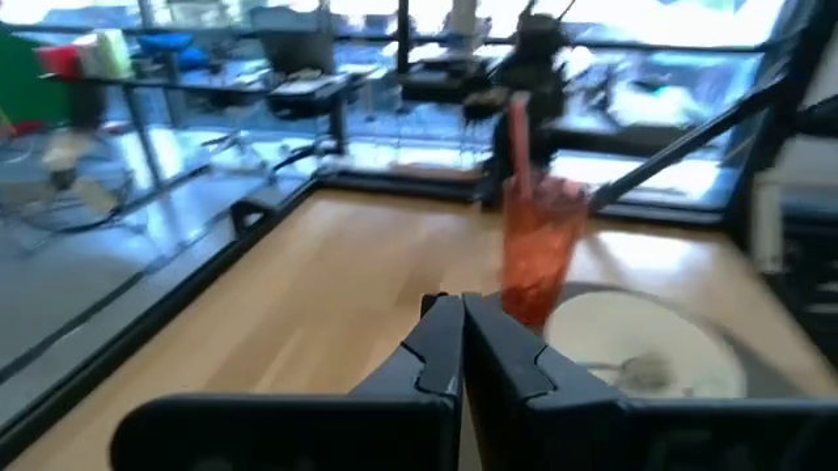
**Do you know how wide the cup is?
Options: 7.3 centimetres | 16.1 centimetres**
7.3 centimetres

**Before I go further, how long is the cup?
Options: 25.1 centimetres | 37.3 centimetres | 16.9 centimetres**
16.9 centimetres

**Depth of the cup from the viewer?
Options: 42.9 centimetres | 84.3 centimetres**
42.9 centimetres

